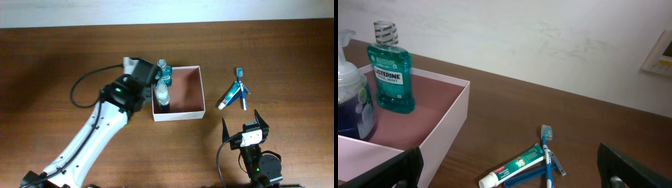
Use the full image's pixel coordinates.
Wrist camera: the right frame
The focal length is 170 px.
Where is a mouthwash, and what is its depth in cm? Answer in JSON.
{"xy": [390, 73], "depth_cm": 30.7}
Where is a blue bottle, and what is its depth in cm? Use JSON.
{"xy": [350, 106], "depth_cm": 23.3}
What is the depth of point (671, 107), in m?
0.592
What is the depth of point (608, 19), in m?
0.501
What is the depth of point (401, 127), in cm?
32.7
